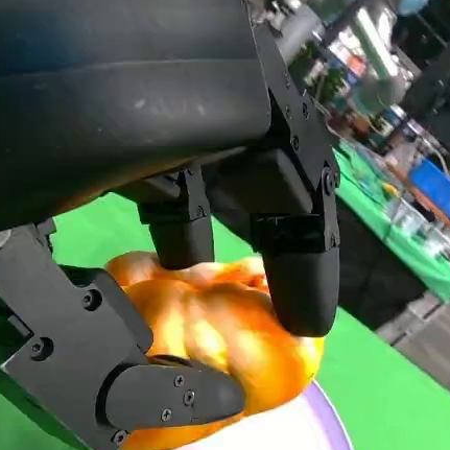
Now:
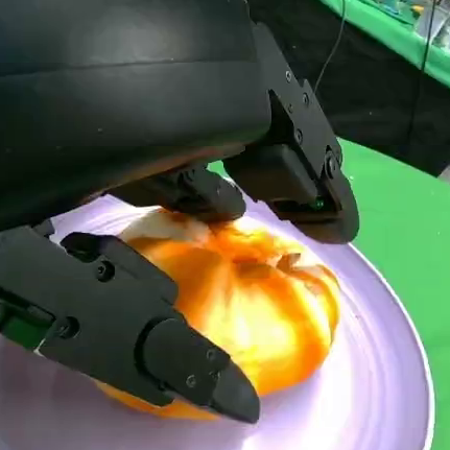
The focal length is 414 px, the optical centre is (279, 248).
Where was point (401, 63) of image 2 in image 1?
[368, 233]
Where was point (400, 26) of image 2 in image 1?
[372, 205]
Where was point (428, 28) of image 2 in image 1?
[393, 214]
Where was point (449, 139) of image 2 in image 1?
[395, 299]
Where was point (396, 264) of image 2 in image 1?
[344, 405]
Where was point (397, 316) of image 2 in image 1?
[344, 445]
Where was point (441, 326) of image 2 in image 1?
out of view
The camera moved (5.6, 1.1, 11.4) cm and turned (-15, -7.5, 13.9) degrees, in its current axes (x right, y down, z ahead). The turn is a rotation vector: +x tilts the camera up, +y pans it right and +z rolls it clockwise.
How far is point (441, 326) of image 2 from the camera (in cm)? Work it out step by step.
Same point in image 1: out of view, so can't triangulate
Estimated depth ≈ 27.2 cm
